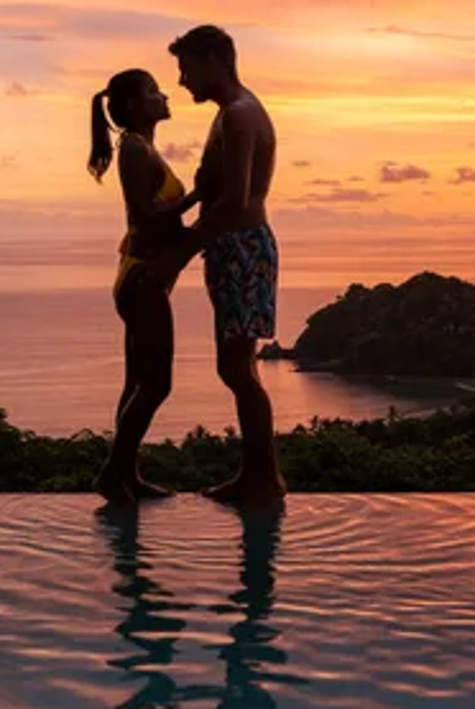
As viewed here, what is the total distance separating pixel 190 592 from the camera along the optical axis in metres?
5.08

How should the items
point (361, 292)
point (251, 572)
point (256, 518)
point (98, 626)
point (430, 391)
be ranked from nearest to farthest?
point (98, 626) < point (251, 572) < point (256, 518) < point (430, 391) < point (361, 292)

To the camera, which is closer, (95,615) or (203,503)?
(95,615)

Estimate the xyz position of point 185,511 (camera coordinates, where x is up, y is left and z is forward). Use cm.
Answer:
(-80, 26, 680)

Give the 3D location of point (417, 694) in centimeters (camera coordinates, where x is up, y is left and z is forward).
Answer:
(-99, -52, 383)

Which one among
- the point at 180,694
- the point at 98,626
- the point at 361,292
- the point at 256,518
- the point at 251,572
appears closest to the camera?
the point at 180,694

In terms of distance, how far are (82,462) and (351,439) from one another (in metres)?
2.21

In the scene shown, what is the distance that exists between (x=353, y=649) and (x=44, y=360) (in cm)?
3859

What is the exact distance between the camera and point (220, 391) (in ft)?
104

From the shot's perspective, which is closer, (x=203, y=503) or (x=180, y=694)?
(x=180, y=694)

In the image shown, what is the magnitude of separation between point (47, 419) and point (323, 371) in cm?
1740

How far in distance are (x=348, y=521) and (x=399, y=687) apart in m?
2.57

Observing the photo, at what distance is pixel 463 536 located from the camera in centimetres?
609

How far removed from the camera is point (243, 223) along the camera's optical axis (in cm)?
671

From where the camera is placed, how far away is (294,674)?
404 cm

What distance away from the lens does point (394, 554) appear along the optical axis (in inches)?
225

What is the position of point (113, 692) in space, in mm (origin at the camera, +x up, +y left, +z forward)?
(-982, 357, 3890)

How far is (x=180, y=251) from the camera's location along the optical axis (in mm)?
6682

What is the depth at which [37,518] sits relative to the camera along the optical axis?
657cm

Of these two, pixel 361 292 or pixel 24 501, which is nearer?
pixel 24 501

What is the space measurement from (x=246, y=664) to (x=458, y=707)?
0.74 m

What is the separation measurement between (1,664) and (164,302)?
310cm

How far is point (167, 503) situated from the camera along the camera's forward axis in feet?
23.0
